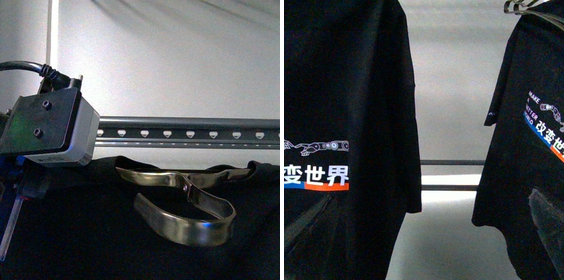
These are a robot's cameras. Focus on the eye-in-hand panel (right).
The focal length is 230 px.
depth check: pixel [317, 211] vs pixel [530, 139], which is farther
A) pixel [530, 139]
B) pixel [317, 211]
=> A)
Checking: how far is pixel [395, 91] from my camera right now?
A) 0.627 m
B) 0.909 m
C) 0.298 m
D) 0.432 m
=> C)
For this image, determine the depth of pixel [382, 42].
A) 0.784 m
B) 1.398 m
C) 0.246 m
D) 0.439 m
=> C)
